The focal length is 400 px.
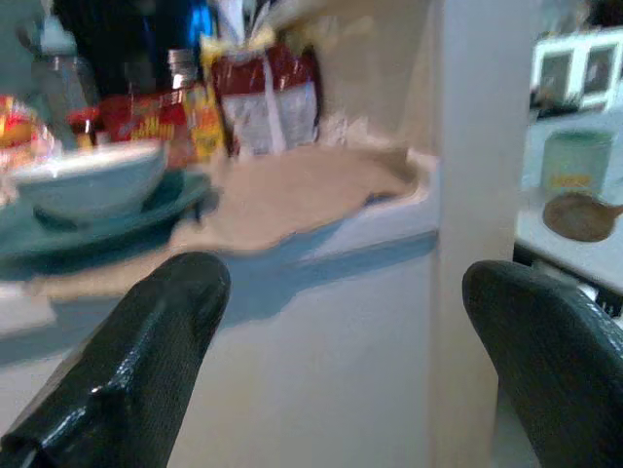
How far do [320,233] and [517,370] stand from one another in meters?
0.27

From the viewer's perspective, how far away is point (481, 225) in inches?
15.85

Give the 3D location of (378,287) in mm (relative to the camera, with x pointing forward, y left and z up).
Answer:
(411, -66, -55)

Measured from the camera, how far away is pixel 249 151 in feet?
2.14

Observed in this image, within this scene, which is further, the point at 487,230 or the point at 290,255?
the point at 487,230

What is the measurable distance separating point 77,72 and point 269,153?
355 millimetres

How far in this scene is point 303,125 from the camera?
65.8cm

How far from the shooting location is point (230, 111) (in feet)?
2.07

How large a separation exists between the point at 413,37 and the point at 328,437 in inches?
18.05

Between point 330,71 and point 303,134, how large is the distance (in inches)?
4.32

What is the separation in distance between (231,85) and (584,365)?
636mm

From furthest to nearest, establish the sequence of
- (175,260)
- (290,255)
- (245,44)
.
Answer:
(245,44), (290,255), (175,260)

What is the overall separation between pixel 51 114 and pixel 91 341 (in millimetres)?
762

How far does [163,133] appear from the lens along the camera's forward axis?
0.62 m

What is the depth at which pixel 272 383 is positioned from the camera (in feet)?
1.40

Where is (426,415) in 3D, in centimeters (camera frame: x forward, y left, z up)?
(52.2, -14.9, -24.1)

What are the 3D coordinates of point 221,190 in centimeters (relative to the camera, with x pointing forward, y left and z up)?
(45.5, 10.8, 5.0)

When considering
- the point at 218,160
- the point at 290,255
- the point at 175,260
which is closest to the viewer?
the point at 175,260

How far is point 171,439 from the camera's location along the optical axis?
2.92 inches

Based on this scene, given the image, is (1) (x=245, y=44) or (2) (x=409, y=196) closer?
(2) (x=409, y=196)

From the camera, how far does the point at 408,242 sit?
39.5 centimetres

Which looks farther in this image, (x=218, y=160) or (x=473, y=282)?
(x=218, y=160)

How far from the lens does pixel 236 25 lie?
800 millimetres
